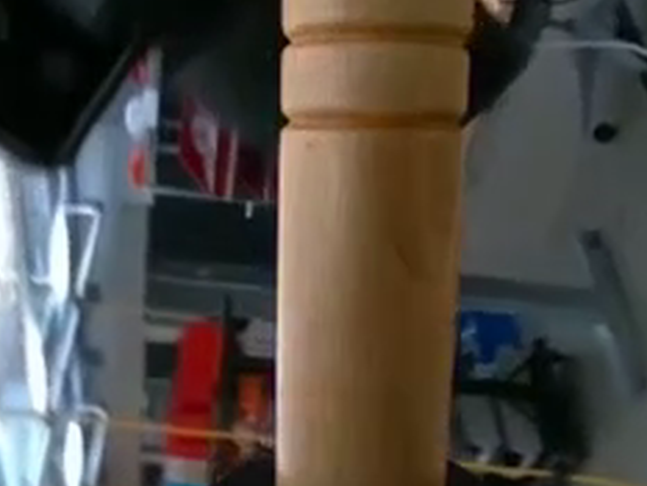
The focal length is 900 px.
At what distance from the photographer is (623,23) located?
3.130 meters

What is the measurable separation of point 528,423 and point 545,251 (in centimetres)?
82.2

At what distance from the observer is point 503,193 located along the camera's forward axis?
4145 millimetres

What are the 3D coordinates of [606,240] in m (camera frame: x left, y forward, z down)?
(-0.946, 3.104, -0.002)

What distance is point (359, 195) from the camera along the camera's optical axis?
0.077 metres

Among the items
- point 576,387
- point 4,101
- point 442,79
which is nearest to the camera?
point 442,79

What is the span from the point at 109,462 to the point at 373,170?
18.682 feet

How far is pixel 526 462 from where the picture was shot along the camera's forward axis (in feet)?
9.604

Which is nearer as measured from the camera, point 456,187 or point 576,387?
point 456,187

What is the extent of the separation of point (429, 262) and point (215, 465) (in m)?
3.153

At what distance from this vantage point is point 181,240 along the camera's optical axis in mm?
5838

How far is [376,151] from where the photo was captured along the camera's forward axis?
77 mm

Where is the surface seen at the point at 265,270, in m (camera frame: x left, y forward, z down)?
(0.391, 5.922, 0.191)

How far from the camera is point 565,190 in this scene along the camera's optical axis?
3507 millimetres

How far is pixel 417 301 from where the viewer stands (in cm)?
7.9

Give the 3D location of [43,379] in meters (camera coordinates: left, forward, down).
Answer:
(1.720, 5.350, 0.830)

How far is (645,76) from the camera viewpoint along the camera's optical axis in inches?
118.52

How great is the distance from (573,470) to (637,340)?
0.539 metres

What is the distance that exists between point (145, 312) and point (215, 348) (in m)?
2.912

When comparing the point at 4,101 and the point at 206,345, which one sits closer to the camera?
the point at 4,101

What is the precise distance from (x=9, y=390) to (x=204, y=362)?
8.721 ft

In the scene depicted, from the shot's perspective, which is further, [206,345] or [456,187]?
[206,345]

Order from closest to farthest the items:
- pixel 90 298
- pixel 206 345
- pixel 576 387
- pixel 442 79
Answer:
pixel 442 79, pixel 206 345, pixel 576 387, pixel 90 298
